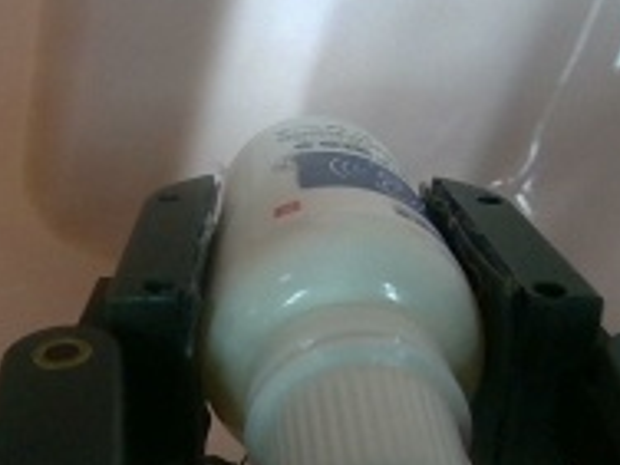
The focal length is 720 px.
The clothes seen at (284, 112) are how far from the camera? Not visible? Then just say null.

null

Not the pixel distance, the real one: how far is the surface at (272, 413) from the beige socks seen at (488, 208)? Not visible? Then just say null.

null

What is the true 3D distance from the surface at (618, 397) to the small white bottle seen at (338, 291)? Not visible? Then just say null.

2.8 cm.

